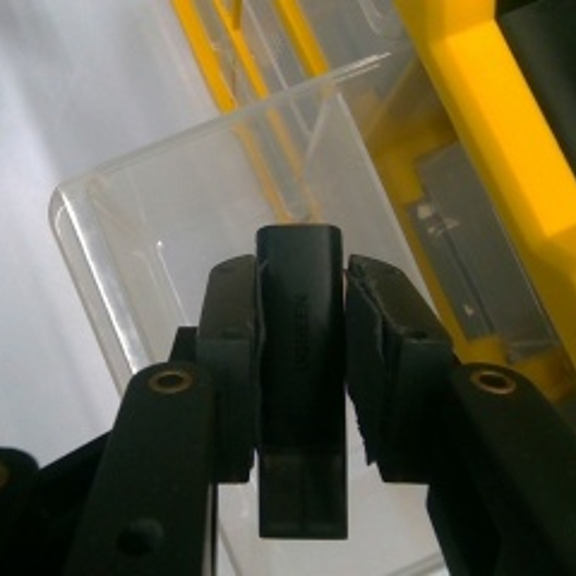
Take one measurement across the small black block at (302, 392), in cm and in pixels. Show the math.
Actual size ≈ 5.8 cm
Opposite edges: (302, 226), (302, 538)
Size in pixels = 538 - 226 = 312 px
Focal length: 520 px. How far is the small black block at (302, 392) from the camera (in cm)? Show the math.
Distance = focal length * actual size / size in pixels = 520 * 5.8 / 312 = 9.7 cm
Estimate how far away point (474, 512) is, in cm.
6.3
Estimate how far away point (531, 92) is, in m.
0.12
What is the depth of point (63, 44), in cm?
43.1
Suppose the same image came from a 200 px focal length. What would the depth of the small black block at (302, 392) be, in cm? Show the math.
Distance = focal length * actual size / size in pixels = 200 * 5.8 / 312 = 3.7 cm
